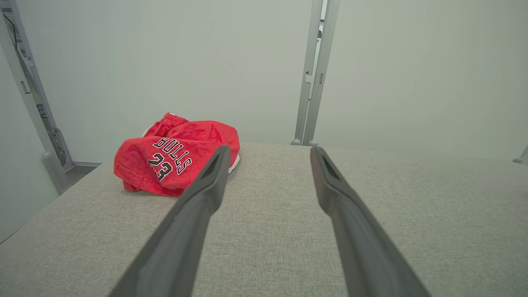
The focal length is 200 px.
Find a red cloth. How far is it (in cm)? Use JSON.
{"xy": [160, 161], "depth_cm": 29.2}
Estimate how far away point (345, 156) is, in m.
0.46
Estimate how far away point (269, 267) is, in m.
0.22
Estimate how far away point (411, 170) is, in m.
0.41
